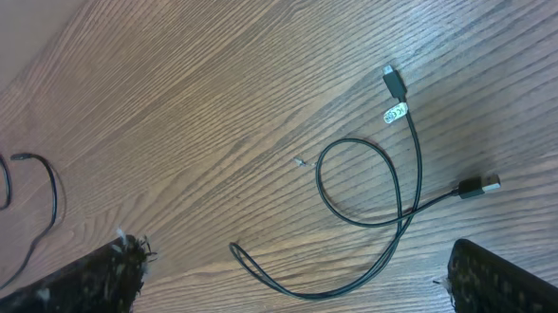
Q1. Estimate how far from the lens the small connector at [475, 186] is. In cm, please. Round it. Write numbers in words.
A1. twenty-five centimetres

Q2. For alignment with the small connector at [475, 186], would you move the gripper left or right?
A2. right

